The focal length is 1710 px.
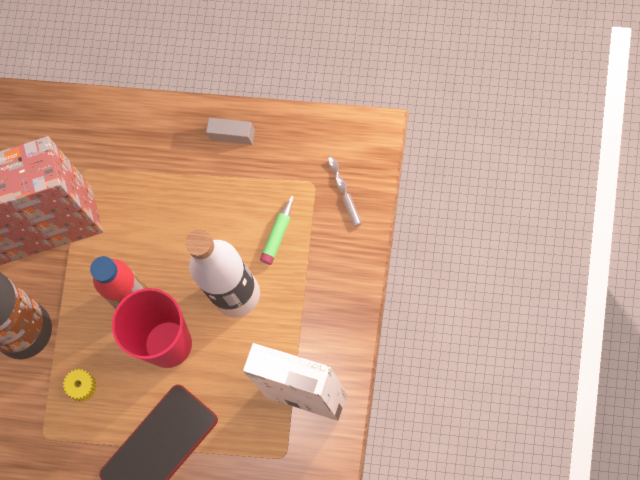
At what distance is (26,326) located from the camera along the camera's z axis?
80.73 inches

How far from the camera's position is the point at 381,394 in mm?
2909

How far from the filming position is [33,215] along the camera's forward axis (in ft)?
6.701

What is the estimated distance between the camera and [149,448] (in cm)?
206.9

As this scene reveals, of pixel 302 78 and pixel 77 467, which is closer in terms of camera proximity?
pixel 77 467

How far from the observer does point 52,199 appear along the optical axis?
2.012 meters

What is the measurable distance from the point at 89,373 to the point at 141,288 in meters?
0.125

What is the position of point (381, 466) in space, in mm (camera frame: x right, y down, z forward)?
(104, 382, 2875)

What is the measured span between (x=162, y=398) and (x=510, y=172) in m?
1.090

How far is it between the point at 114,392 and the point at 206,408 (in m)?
0.120

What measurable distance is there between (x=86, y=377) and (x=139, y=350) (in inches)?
3.07

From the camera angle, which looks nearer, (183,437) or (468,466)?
(183,437)

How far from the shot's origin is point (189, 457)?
2.070 metres

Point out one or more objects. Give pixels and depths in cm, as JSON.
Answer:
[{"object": "box", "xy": [296, 381], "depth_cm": 190.9}]

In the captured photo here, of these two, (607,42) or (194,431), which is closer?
(194,431)

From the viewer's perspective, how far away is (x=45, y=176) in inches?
78.04

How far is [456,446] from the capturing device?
2.867 meters

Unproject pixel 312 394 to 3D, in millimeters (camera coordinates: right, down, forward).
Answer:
(-8, 173, 1914)
